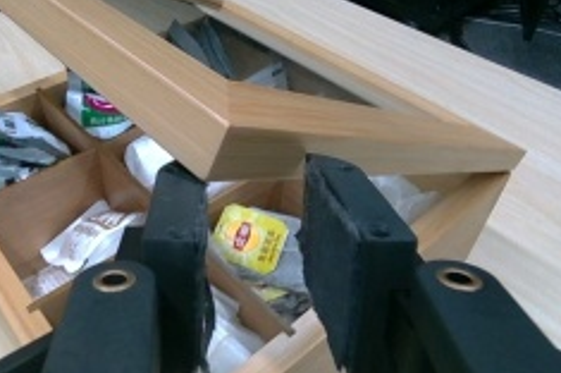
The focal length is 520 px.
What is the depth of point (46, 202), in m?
0.269
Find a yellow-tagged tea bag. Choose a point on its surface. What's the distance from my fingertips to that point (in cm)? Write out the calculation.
Where the fingertips would meet: at (250, 192), depth ≈ 11.2 cm
Yellow-tagged tea bag: at (249, 233), depth ≈ 24.2 cm
Forward = object depth - fingertip depth = 24.2 - 11.2 = 13.0 cm
Right of the fingertips ≈ 1.0 cm
Down from the fingertips ≈ 2.7 cm
Total distance = √(forward² + right² + down²) = √(13.0² + 1.0² + 2.7²) = 13.3 cm
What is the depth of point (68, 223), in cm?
28.7
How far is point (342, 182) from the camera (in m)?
0.089
